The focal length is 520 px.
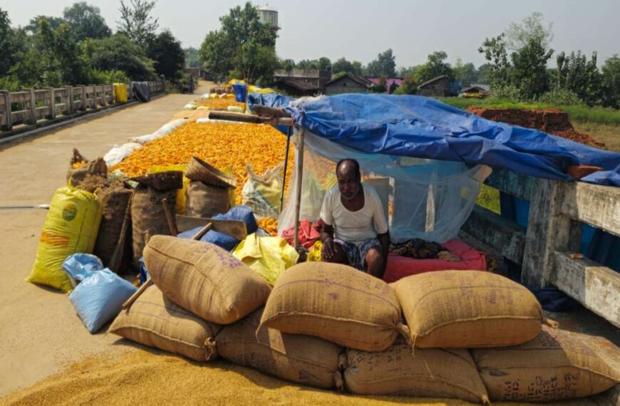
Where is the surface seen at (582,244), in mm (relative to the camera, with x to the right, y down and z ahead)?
(2845, 435, 5398)

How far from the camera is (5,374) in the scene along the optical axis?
3.56m

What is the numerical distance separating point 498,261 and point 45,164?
9387mm

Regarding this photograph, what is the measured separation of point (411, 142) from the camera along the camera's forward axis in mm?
4609

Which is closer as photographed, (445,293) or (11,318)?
(445,293)

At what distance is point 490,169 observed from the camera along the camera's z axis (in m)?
5.41

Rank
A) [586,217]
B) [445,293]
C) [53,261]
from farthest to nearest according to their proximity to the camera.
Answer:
[53,261] → [586,217] → [445,293]

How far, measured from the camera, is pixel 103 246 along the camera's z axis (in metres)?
5.52

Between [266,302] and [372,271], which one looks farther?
[372,271]

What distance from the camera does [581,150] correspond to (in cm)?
492

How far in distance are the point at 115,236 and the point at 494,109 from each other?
558 inches

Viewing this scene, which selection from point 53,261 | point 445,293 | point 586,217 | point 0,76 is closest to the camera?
point 445,293

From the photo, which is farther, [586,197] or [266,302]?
[586,197]

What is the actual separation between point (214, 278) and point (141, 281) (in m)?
1.69

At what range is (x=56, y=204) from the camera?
17.0ft

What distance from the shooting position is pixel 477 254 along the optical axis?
16.6ft

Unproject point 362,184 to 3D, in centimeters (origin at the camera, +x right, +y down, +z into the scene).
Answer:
(48, -17, 470)

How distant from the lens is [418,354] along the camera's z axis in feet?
11.1

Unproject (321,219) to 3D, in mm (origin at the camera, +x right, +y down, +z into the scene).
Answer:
(108, 154, 4754)

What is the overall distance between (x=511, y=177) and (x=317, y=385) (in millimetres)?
3397

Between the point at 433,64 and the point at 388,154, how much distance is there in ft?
254

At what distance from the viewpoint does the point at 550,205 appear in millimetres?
4648

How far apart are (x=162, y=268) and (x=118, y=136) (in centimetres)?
1289
